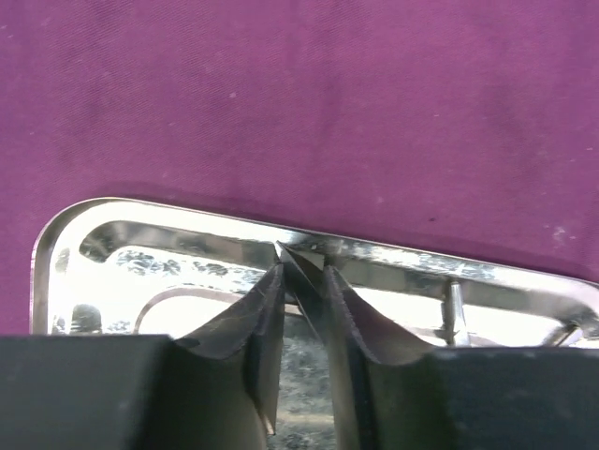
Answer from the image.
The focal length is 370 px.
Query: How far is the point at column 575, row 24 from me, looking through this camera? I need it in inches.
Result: 5.0 in.
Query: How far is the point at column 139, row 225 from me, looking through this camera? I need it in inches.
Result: 5.6 in.
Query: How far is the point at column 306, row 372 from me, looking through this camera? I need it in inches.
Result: 6.2 in.
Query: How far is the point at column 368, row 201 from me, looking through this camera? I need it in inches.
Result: 5.6 in.
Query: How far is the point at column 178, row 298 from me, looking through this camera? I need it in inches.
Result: 6.0 in.
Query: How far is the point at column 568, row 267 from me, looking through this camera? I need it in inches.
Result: 5.8 in.
